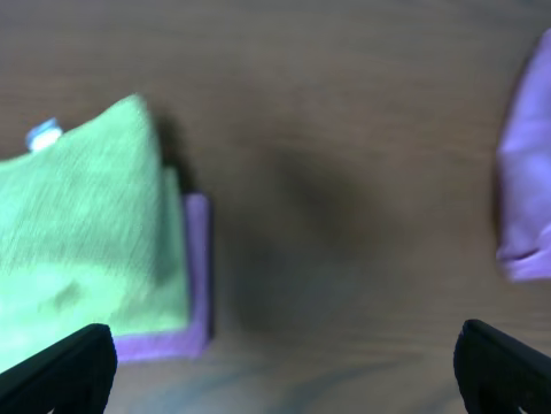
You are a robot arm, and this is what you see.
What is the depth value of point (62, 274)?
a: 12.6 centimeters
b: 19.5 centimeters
b
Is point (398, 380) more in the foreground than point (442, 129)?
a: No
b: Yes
b
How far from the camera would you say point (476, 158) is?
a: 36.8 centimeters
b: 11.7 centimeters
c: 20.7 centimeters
a
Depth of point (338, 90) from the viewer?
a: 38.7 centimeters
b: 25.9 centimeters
a
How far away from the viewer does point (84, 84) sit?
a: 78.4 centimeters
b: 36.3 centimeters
b
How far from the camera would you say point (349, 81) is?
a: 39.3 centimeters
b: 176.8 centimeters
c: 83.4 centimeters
a
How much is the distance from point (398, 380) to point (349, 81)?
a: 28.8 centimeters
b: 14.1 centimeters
a
